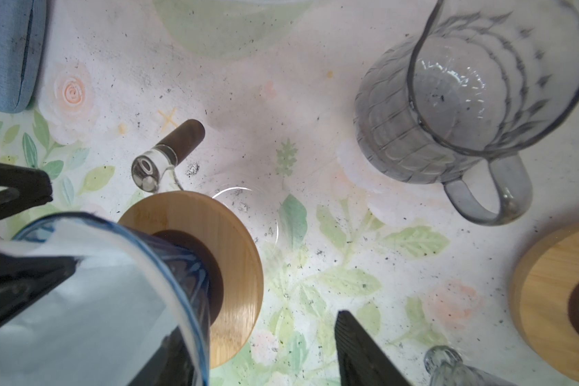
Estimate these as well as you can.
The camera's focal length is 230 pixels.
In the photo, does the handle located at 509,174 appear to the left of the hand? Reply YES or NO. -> NO
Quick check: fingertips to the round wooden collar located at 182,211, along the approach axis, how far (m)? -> 0.049
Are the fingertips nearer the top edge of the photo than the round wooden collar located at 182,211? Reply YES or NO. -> NO
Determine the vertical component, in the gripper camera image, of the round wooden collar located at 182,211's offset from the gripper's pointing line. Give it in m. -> up: 0.021
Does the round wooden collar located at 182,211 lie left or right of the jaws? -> left
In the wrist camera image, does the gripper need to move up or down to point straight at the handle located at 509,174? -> up
